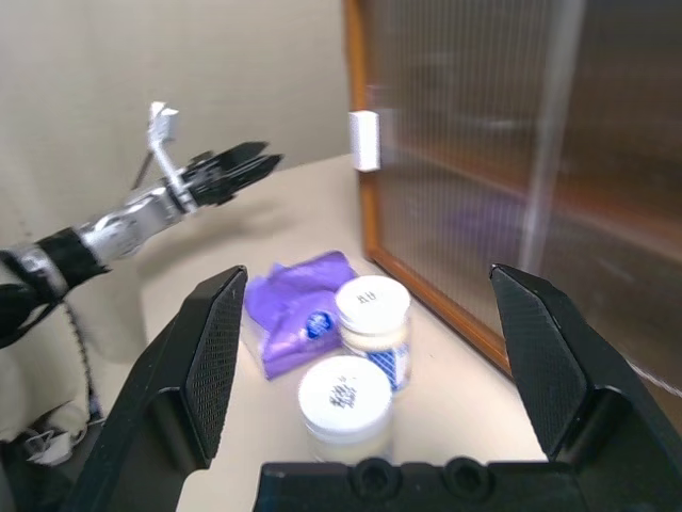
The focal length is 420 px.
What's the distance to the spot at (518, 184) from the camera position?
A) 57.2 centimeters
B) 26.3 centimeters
B
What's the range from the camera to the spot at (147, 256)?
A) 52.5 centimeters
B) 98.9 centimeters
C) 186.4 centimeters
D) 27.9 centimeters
A
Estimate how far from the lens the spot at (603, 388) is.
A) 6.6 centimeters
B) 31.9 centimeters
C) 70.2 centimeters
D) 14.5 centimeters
A
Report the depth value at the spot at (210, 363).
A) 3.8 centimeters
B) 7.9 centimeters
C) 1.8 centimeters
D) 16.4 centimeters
B
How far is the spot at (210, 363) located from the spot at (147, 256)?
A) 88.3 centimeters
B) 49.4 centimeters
B
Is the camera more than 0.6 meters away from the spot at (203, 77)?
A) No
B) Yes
B
